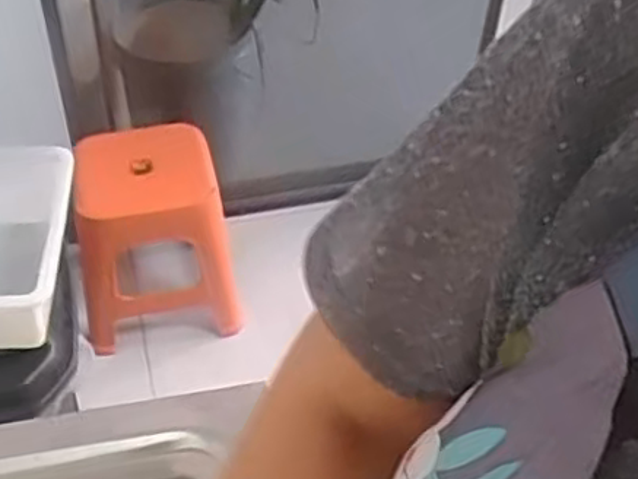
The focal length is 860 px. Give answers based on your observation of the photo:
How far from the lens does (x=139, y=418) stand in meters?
0.663

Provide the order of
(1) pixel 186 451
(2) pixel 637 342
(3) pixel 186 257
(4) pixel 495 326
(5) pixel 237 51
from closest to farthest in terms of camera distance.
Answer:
(2) pixel 637 342 → (4) pixel 495 326 → (1) pixel 186 451 → (3) pixel 186 257 → (5) pixel 237 51

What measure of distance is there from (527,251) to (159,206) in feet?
4.405

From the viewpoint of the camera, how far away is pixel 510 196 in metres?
0.262

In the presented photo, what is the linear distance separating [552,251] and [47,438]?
505 millimetres

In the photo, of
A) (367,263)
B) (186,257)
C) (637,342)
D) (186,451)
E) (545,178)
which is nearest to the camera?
(637,342)

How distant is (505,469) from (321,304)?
11.8cm

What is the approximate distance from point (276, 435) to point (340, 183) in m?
1.705

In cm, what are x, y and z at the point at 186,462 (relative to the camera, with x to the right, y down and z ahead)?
(-10.2, 17.3, 64.4)

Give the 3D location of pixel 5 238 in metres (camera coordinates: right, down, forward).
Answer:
(-0.424, -0.003, 1.118)

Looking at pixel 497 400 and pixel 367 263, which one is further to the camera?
pixel 367 263

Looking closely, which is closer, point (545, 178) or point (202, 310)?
point (545, 178)

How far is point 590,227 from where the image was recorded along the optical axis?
0.236 metres

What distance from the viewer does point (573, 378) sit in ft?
0.774

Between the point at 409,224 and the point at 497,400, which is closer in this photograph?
the point at 497,400

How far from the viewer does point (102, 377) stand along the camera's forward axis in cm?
163.0

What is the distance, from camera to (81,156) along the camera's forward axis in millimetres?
1578

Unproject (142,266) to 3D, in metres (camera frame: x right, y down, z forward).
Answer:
(-0.335, 0.051, 1.597)

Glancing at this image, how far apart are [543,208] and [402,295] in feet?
0.259

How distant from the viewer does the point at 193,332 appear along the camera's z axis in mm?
1711

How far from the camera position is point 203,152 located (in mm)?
1658

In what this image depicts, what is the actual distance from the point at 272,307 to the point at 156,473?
113.9 centimetres

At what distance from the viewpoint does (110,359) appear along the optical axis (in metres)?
1.643
